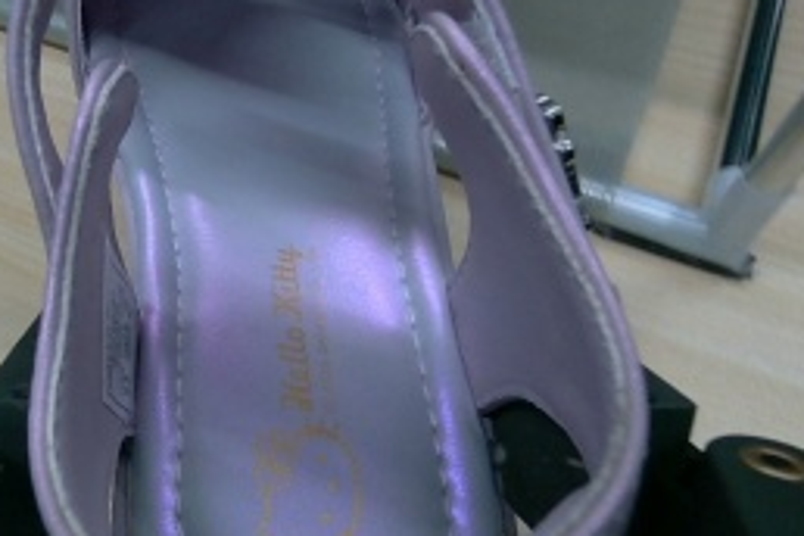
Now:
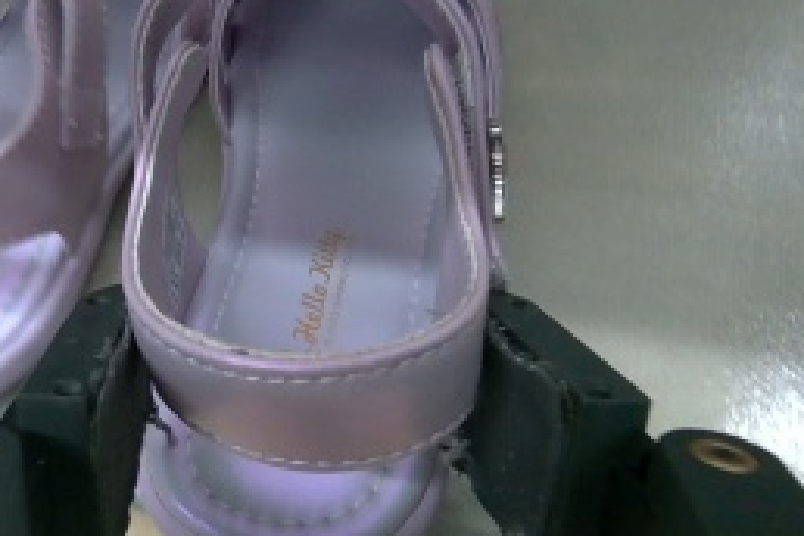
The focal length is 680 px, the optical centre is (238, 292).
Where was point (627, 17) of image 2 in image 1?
out of view
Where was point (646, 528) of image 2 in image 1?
on the gripper
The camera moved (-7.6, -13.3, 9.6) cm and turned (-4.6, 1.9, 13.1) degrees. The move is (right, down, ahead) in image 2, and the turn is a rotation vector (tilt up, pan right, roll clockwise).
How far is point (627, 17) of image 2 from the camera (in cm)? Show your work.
Same point in image 1: out of view, so can't triangulate
Estimated depth ≈ 18.1 cm
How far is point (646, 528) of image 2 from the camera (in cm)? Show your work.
Same point in image 1: it moves with the camera, so can't triangulate
Estimated depth ≈ 6.8 cm
